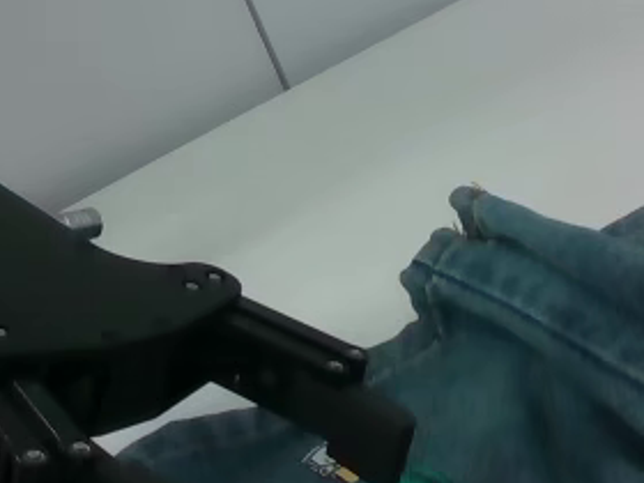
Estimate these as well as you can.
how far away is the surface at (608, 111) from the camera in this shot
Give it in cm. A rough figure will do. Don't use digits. sixty-three centimetres
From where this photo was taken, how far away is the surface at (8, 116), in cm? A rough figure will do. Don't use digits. eighty-one centimetres
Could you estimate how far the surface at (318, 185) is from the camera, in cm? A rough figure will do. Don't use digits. sixty-nine centimetres
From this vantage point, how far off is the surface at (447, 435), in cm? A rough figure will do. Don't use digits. forty-four centimetres
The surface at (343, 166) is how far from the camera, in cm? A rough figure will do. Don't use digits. seventy centimetres
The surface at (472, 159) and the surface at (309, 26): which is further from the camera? the surface at (309, 26)
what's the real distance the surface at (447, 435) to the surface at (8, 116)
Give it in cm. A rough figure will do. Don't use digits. forty-five centimetres
